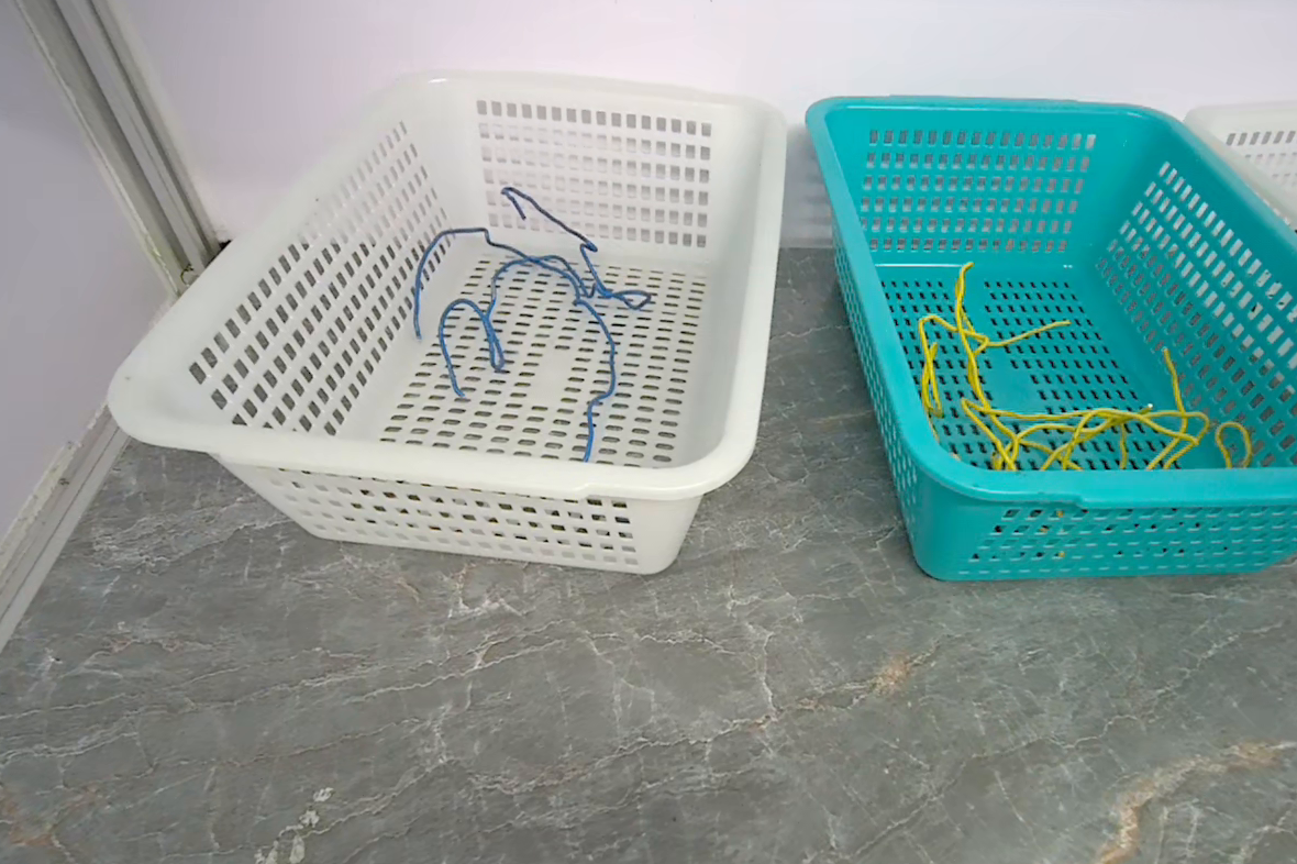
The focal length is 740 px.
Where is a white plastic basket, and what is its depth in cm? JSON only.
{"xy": [283, 374], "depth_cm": 37.9}
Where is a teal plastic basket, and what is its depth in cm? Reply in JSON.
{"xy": [1110, 228], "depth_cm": 54.9}
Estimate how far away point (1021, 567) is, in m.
0.373
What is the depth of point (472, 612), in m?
0.367
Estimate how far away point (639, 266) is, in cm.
54.7
